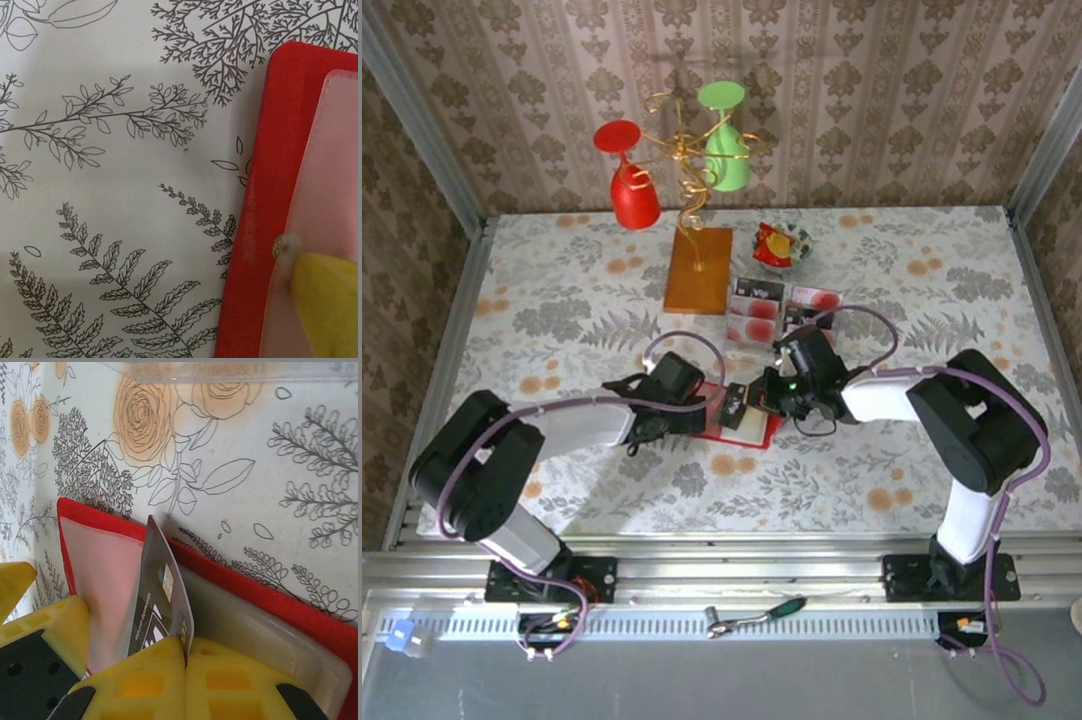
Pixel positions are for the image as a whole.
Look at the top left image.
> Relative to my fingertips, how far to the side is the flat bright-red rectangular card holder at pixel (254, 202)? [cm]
right by 3.2
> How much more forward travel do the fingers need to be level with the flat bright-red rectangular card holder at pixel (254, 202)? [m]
0.008
